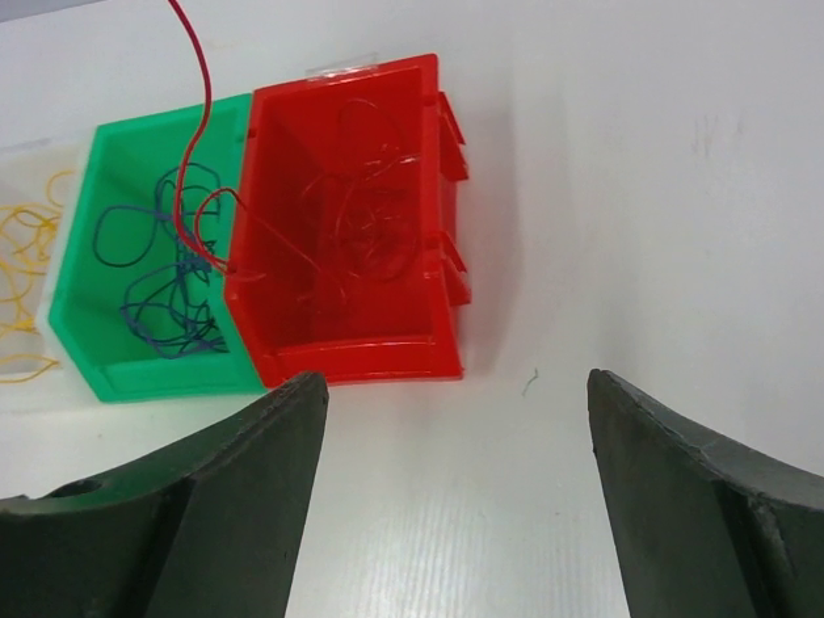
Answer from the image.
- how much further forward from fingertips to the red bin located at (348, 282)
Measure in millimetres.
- 173 millimetres
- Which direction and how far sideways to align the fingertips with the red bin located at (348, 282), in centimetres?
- 7.2 centimetres left
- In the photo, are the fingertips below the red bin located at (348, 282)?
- yes
